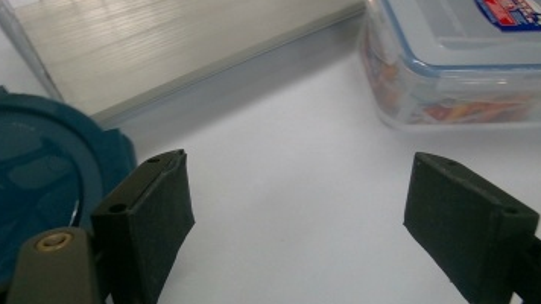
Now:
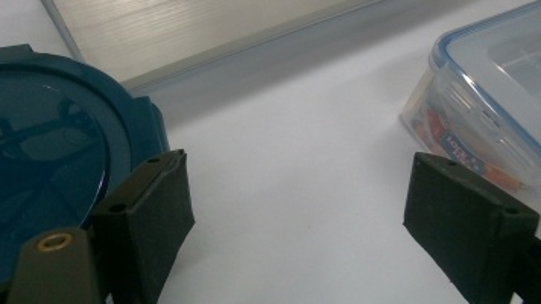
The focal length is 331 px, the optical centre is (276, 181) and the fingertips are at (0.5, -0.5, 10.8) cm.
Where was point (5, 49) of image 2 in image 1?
out of view
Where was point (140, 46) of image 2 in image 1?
[115, 77]
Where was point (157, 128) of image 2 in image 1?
[127, 157]
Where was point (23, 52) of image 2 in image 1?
out of view
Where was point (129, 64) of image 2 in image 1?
[104, 95]
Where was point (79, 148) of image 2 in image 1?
[61, 175]
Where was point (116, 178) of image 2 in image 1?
[89, 206]
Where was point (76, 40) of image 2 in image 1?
[52, 75]
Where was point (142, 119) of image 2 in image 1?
[112, 150]
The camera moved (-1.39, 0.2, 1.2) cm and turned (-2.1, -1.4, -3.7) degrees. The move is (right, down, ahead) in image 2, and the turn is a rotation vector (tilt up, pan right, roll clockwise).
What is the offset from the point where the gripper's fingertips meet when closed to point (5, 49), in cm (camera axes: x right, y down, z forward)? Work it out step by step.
Match in image 1: out of view, so can't triangulate
Depth ≈ 16.5 cm
Right of the camera ≈ -13.7 cm
Down from the camera ≈ -6.6 cm
Offset = (right, down, depth) − fingertips = (-13.7, -6.6, 16.5) − (0.5, -0.5, 10.8) = (-14.2, -6.1, 5.7) cm
Between the fingers? no
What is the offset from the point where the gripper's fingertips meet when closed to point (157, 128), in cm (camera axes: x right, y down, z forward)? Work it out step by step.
Match in image 1: (127, 157)
Lens distortion: small
Corrected for the turn = (127, 157) rotated by (2.1, 1.4, 3.7) degrees = (138, 136)
Disparity in x = 138 − 157 = -19 px
Pixels from centre = 138 − 276 = -138 px
Depth = (focal length × move right − pixels from centre × move ahead) / disparity = (331 × (-1.39) − (-138) × 1.2) / (-19) = (-460.09 − (-165.6)) / (-19) = -294.49 / (-19) = 15.5 cm
Right of the camera = (x − centre x) × depth / focal length = (157 − 276) × 15.5 / 331 = -5.6 cm
Down from the camera = (y − centre y) × depth / focal length = (128 − 181) × 15.5 / 331 = -2.5 cm
Offset = (right, down, depth) − fingertips = (-5.6, -2.5, 15.5) − (0.5, -0.5, 10.8) = (-6.1, -2.0, 4.7) cm
Between the fingers? no
